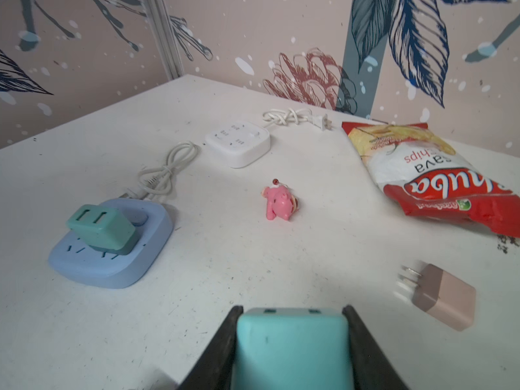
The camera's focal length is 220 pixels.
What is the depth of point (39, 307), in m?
0.225
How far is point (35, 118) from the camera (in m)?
0.493
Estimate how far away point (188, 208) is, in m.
0.318
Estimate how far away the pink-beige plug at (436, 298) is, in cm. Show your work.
Actual span ≈ 4.4 cm
Edges: (428, 314), (451, 274)
Apparent span = √((451 - 428)² + (314 - 274)²) = 46 px
Distance from the camera = focal length × actual span / apparent span = 220 × 4.4 / 46 = 21.0 cm
